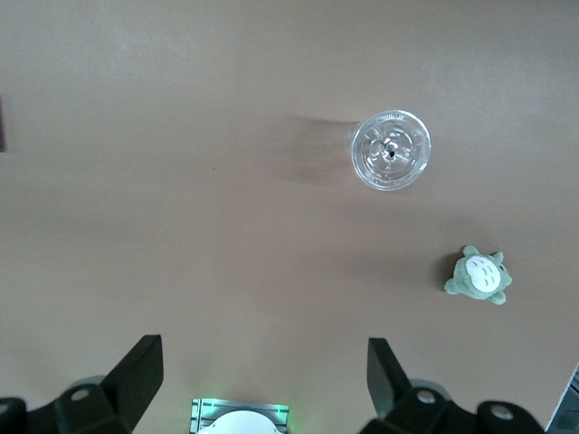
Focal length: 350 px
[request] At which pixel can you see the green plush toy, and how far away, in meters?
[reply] [479, 276], 0.58 m
